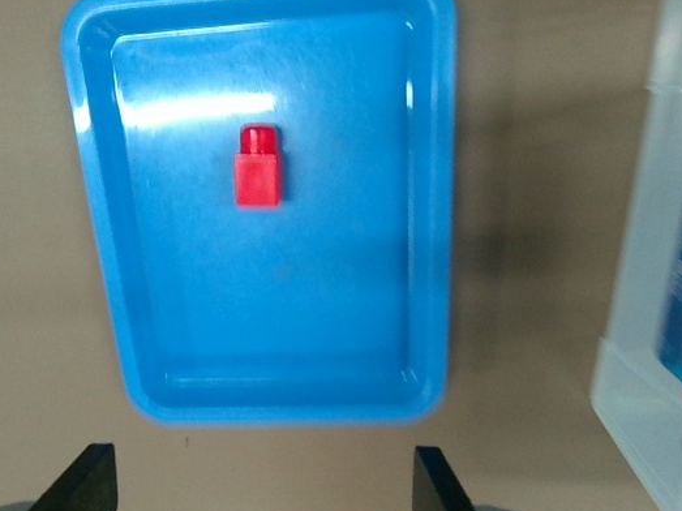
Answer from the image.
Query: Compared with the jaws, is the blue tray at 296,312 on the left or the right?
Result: In the photo, the blue tray at 296,312 is found to the right of the gripper.
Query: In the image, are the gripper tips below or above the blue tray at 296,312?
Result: The gripper tips appear below the blue tray at 296,312 in the image.
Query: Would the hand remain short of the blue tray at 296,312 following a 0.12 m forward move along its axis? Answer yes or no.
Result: yes
